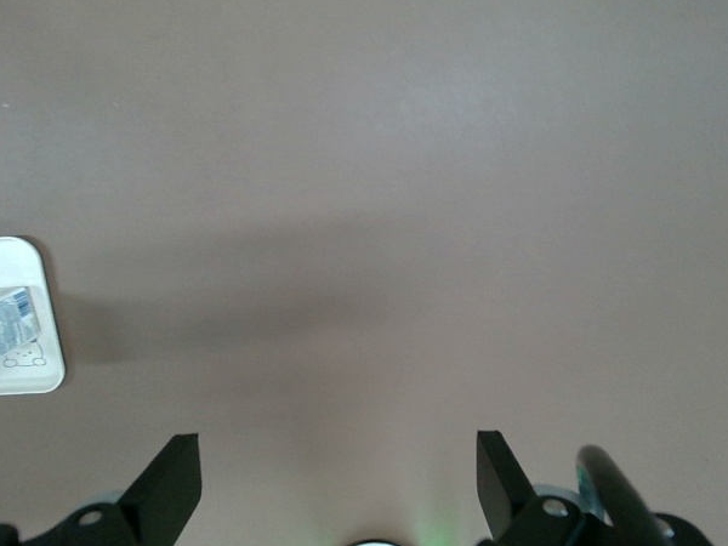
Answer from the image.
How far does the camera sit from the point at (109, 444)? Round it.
68 cm

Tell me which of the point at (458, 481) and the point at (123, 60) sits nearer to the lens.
the point at (123, 60)

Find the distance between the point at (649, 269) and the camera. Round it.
59 cm

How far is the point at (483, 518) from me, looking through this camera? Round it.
69 cm

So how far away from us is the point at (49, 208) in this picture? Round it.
60 cm

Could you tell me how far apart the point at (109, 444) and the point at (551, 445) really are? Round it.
63 cm

